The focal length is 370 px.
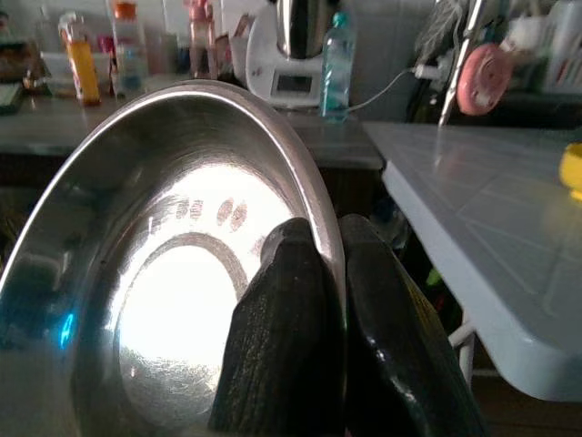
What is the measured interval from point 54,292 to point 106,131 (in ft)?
0.256

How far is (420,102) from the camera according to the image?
40.72 inches

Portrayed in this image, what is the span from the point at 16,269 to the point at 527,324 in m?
0.289

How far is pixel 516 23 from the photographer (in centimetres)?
92.8

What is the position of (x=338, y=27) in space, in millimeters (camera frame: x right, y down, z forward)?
(100, -383, 753)

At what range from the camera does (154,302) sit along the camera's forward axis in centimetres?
15.5

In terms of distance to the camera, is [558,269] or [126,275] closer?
[126,275]

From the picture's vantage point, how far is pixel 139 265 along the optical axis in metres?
0.166

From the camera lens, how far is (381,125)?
32.71 inches

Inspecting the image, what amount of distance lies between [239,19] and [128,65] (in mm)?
340

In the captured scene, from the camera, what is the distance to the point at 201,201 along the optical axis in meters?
0.154

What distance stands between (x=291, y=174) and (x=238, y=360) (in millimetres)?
49

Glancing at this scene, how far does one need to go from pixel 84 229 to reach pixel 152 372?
0.239ft

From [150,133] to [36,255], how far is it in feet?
0.244

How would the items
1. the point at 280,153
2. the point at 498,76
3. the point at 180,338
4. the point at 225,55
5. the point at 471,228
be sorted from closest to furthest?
the point at 280,153
the point at 180,338
the point at 471,228
the point at 498,76
the point at 225,55

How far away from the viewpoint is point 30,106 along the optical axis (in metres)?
0.890

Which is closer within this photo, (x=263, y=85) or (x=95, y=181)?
(x=95, y=181)

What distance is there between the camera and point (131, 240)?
0.171 metres

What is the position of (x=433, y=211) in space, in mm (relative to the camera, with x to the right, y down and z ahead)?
(156, -3, 400)

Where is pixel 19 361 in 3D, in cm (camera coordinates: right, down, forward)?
(-11.1, 6.1, 15.1)

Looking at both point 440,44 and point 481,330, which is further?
point 440,44

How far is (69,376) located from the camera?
0.157 metres

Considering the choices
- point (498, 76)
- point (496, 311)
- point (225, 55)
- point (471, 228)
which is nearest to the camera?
point (496, 311)
